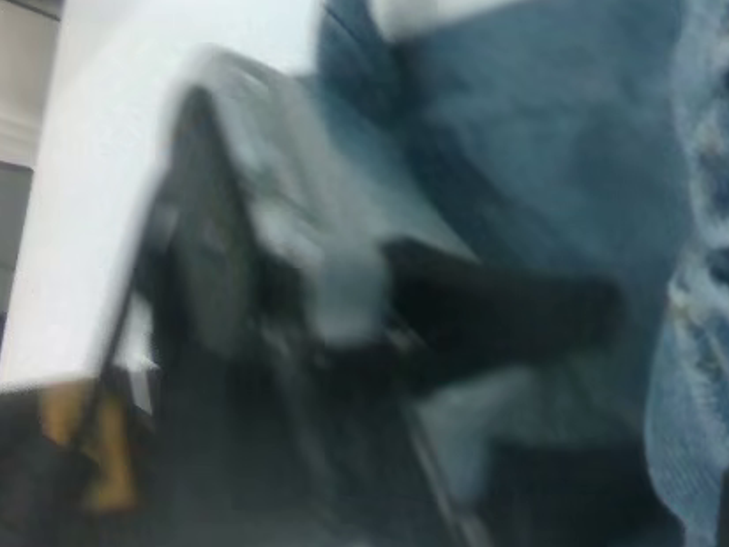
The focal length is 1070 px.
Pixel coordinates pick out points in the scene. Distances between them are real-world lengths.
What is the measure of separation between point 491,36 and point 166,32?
1.135 feet

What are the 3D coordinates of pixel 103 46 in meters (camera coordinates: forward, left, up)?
(0.806, 0.192, 0.168)

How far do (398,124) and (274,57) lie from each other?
0.458ft

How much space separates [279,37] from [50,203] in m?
0.36

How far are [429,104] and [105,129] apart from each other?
400 millimetres

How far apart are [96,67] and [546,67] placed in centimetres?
50.9

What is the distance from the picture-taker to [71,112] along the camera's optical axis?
0.85 meters

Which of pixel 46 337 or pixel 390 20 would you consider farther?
pixel 46 337

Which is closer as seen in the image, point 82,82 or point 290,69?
point 290,69

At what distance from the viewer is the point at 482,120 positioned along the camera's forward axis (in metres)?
0.41

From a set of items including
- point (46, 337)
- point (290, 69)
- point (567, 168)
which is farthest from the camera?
point (46, 337)

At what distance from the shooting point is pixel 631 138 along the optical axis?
1.138 feet

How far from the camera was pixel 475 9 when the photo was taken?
1.396ft

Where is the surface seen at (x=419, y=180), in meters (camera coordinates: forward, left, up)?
(0.437, -0.022, 0.038)

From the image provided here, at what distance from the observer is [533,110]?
38.6cm

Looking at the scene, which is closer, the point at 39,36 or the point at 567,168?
the point at 567,168

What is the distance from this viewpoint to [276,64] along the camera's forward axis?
0.57m

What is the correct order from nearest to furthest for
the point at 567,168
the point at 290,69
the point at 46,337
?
1. the point at 567,168
2. the point at 290,69
3. the point at 46,337

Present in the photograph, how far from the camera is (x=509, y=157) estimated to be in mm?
395

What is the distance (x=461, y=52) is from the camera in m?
0.43

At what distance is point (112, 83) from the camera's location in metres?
0.78

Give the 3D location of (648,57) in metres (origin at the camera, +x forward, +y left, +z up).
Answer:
(0.344, -0.092, 0.070)

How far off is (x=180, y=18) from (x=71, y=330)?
0.24m
